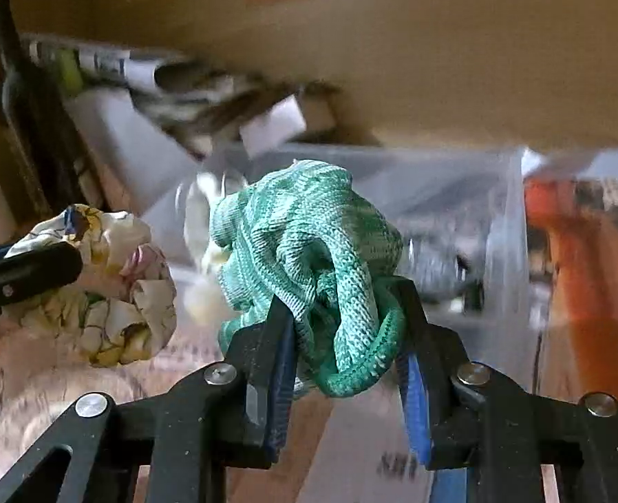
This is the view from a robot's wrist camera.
deeper object, the point at (87, 208) vs the green knitted cloth	point at (87, 208)
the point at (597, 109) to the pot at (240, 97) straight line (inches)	Not in view
